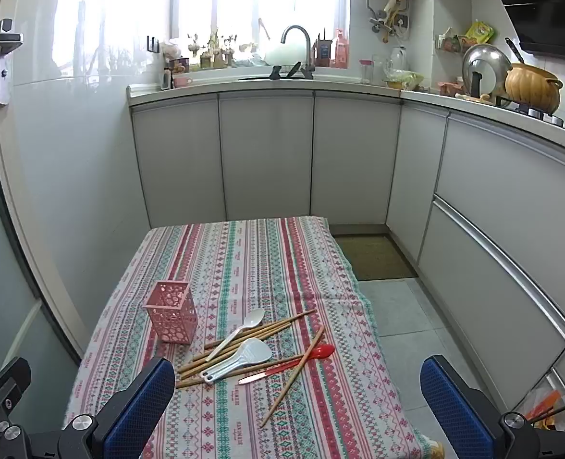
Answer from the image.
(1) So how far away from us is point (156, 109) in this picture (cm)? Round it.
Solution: 116 centimetres.
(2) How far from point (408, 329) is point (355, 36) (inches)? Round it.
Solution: 66 inches.
